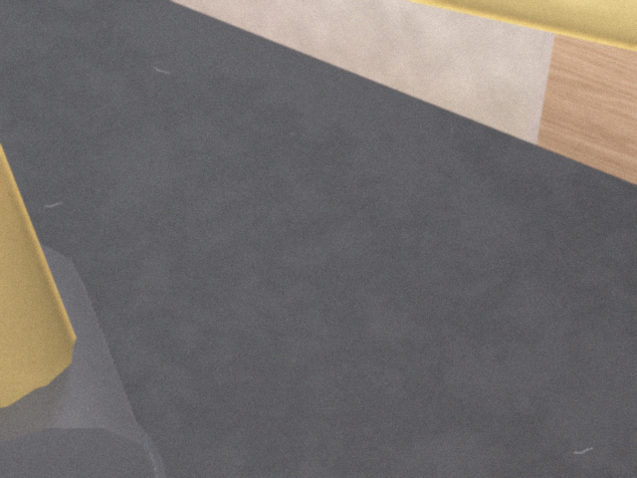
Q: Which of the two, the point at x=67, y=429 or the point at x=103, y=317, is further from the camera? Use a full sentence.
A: Between the point at x=67, y=429 and the point at x=103, y=317, the greater distance from the camera belongs to the point at x=103, y=317.
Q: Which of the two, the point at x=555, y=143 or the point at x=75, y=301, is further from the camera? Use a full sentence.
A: Between the point at x=555, y=143 and the point at x=75, y=301, the greater distance from the camera belongs to the point at x=555, y=143.
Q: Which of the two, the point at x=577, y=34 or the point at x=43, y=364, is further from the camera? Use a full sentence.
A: Between the point at x=577, y=34 and the point at x=43, y=364, the greater distance from the camera belongs to the point at x=43, y=364.
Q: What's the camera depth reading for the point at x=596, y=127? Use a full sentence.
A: Measured from the camera, the point at x=596, y=127 is 196 cm away.
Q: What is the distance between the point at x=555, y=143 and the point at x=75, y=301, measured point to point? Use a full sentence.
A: A straight line from the point at x=555, y=143 to the point at x=75, y=301 would be 136 cm long.
